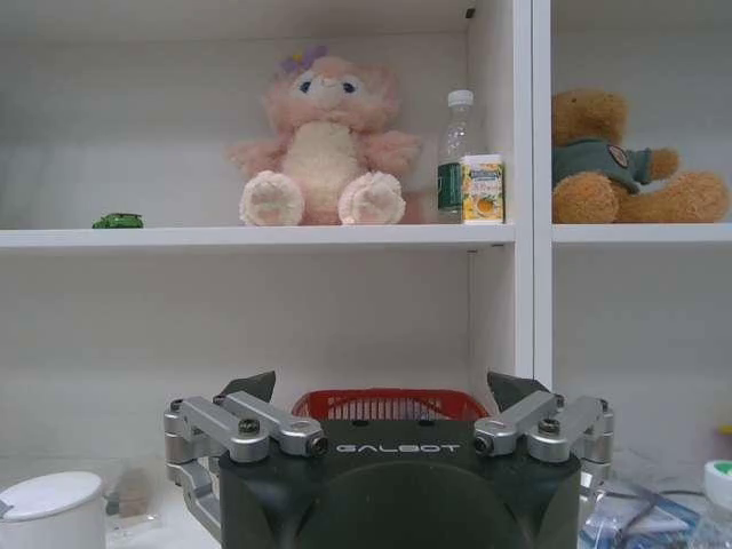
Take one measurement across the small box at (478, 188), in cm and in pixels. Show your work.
True span ≈ 4.3 cm
Edges: (463, 189), (503, 188)
Apparent span = √((503 - 463)² + (189 - 188)²) = 40 px
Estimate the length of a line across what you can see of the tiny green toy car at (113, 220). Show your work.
True span ≈ 5.0 cm
Edges: (98, 220), (142, 220)
Apparent span = 142 - 98 = 44 px
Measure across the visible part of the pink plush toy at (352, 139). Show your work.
True span ≈ 20.9 cm
Edges: (257, 141), (418, 139)
Apparent span = √((418 - 257)² + (141 - 139)²) = 161 px
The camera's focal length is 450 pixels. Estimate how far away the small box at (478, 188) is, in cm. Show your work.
Depth = focal length × true span / apparent span = 450 × 4.3 / 40 = 48.4 cm
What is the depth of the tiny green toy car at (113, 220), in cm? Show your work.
Depth = focal length × true span / apparent span = 450 × 5.0 / 44 = 51.1 cm
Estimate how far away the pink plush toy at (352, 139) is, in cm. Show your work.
Depth = focal length × true span / apparent span = 450 × 20.9 / 161 = 58.4 cm
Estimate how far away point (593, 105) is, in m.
0.57
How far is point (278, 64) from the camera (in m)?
0.70
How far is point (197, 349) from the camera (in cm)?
71.2
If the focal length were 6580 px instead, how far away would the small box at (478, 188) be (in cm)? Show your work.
Depth = focal length × true span / apparent span = 6580 × 4.3 / 40 = 707.4 cm
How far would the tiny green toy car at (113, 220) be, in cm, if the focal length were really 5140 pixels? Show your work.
Depth = focal length × true span / apparent span = 5140 × 5.0 / 44 = 584.1 cm
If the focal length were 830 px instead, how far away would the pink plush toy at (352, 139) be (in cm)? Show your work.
Depth = focal length × true span / apparent span = 830 × 20.9 / 161 = 107.7 cm
